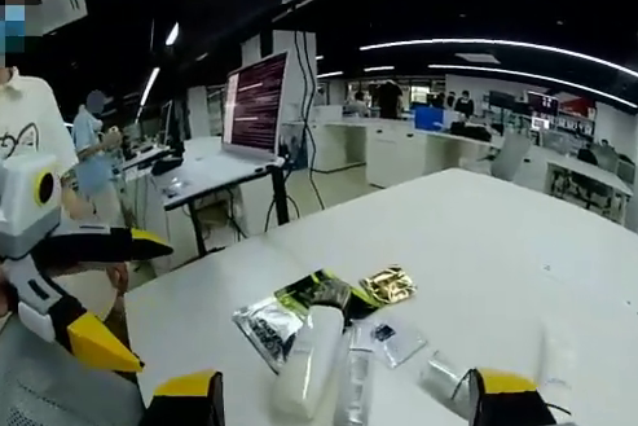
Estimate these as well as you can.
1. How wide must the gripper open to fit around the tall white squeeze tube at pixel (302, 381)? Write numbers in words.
Forty-one millimetres
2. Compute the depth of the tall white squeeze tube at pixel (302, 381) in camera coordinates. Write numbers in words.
Two hundred seventeen millimetres
